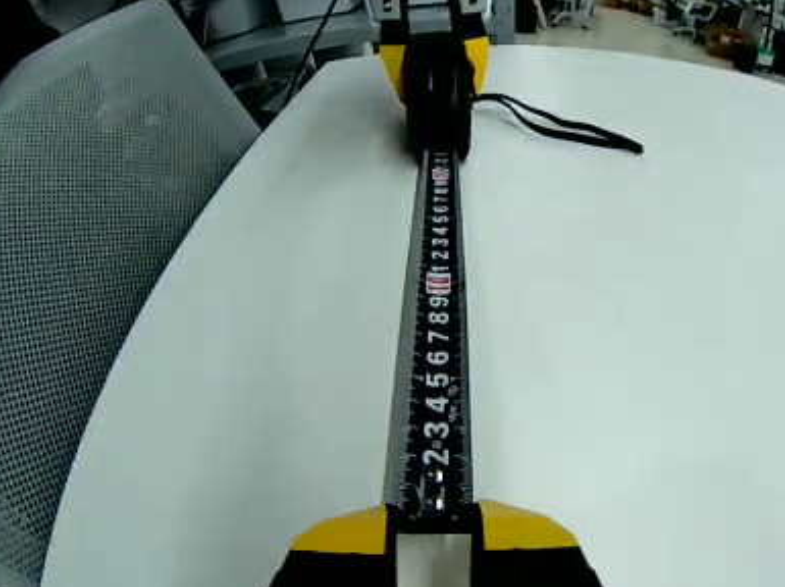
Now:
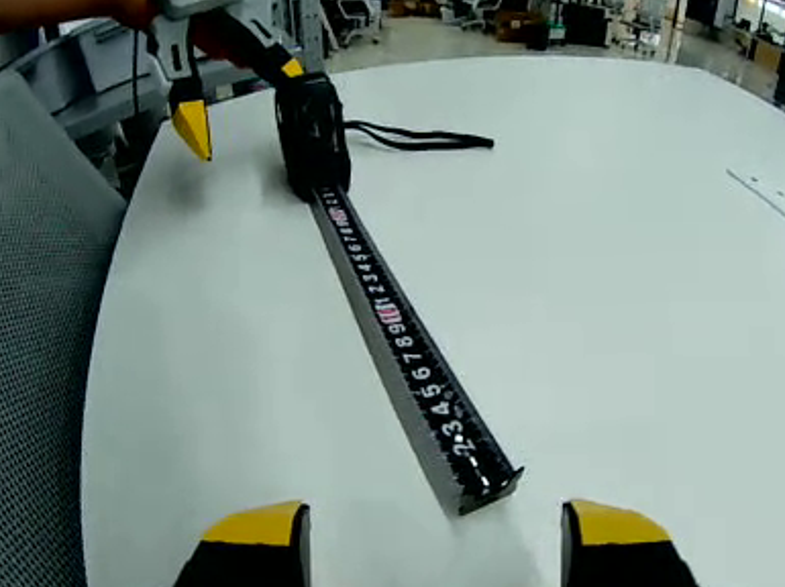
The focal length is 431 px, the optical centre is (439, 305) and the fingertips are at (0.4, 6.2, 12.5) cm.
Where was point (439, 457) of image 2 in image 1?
[402, 457]
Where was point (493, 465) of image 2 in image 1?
[454, 491]
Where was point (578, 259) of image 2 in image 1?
[687, 305]
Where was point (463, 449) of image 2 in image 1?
[435, 459]
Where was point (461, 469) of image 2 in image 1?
[414, 481]
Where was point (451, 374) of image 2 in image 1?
[466, 369]
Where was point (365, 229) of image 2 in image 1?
[460, 192]
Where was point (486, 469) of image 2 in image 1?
[446, 493]
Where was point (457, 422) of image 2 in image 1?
[445, 426]
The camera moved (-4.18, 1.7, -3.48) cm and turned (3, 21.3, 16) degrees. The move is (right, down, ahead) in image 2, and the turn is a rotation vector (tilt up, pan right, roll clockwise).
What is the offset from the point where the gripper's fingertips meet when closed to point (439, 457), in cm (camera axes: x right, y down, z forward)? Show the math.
In image 1: (402, 457)
Lens distortion: small
Without the rotation = (402, 457) rotated by (-3, -21.3, -16) degrees = (281, 527)
Parallax in x = 281 − 439 = -158 px
Pixels from centre = 281 − 439 = -158 px
Depth = (focal length × move right − pixels from centre × move ahead) / parallax = (431 × (-4.18) − (-158) × (-3.48)) / (-158) = (-1801.58 − 549.84) / (-158) = -2351.42 / (-158) = 14.9 cm
Right of the camera ≈ 0.0 cm
Down from the camera ≈ 5.5 cm
From the fingertips = (right, down, depth) − fingertips = (0.0, 5.5, 14.9) − (0.4, 6.2, 12.5) = (-0.4, -0.7, 2.4) cm
If I closed now, would that point be between the fingertips? no
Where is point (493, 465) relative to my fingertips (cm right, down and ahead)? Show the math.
In image 1: (454, 491)
Lens distortion: small
Without the rotation = (454, 491) rotated by (-3, -21.3, -16) degrees = (348, 536)
Parallax in x = 348 − 493 = -145 px
Pixels from centre = 348 − 439 = -91 px
Depth = (focal length × move right − pixels from centre × move ahead) / parallax = (431 × (-4.18) − (-91) × (-3.48)) / (-145) = (-1801.58 − 316.68) / (-145) = -2118.26 / (-145) = 14.6 cm
Right of the camera ≈ 1.9 cm
Down from the camera ≈ 5.7 cm
From the fingertips = (right, down, depth) − fingertips = (1.9, 5.7, 14.6) − (0.4, 6.2, 12.5) = (1.5, -0.5, 2.1) cm
If I closed now, would that point be between the fingertips? no
